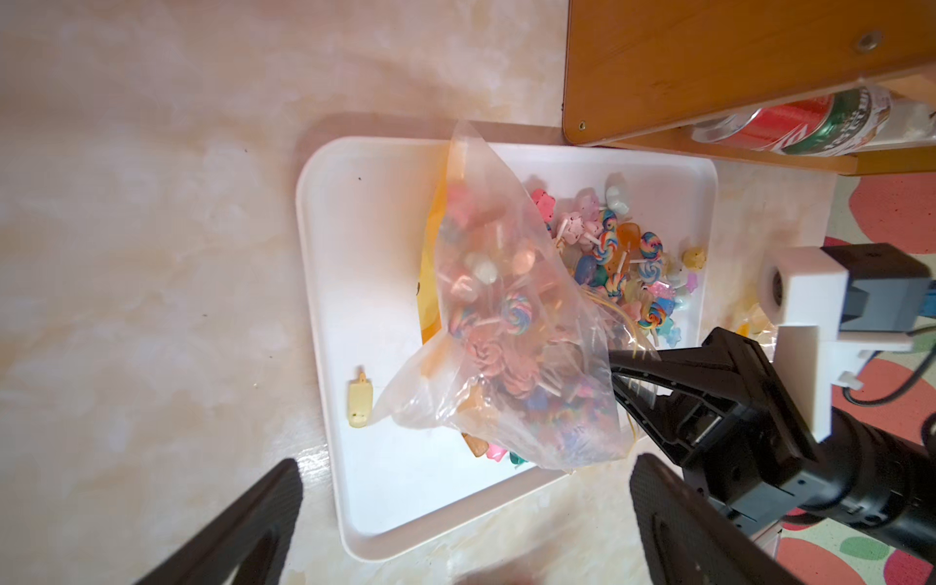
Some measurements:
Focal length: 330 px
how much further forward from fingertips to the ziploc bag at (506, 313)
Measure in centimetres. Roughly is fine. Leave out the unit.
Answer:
8
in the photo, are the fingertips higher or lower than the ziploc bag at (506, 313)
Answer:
lower
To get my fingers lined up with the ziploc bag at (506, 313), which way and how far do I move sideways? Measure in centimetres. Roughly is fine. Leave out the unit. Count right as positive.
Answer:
2
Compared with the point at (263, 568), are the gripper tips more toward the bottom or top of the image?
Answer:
top
